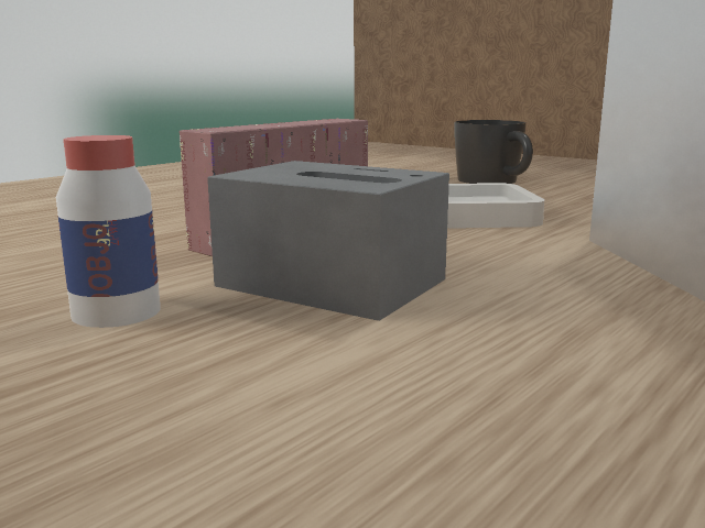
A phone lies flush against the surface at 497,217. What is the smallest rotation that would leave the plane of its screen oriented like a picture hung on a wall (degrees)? 0
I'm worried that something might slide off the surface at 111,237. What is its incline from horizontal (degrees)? 90
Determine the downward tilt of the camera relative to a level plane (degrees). 16
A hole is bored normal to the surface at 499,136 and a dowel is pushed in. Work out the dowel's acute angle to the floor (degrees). 4
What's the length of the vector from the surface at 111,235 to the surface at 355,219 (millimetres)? 111
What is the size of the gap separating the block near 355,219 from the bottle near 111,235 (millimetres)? 37
